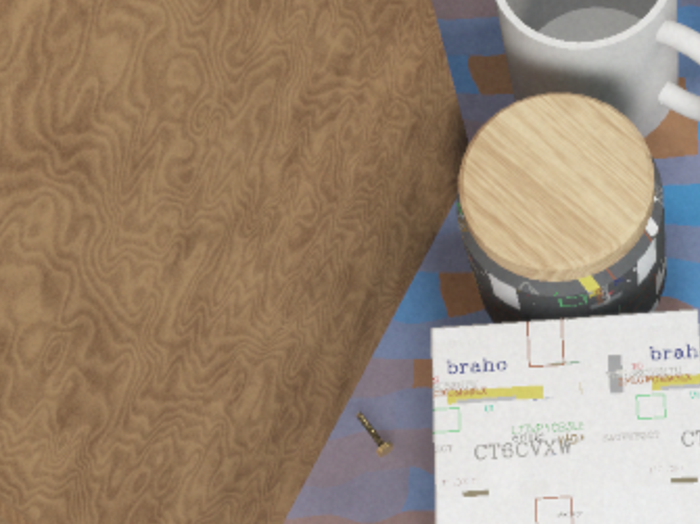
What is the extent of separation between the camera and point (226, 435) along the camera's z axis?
0.642m

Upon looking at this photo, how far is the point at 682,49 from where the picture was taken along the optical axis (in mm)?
702

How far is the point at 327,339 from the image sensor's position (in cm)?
69.8

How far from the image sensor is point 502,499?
656 mm

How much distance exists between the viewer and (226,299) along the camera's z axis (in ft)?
1.956

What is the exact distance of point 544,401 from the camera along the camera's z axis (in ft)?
2.190

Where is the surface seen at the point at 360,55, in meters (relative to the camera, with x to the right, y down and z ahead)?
(0.004, -0.069, 0.619)

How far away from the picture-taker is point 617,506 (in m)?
0.647

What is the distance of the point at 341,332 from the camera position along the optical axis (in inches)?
27.99

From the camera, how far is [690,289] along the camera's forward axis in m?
0.744
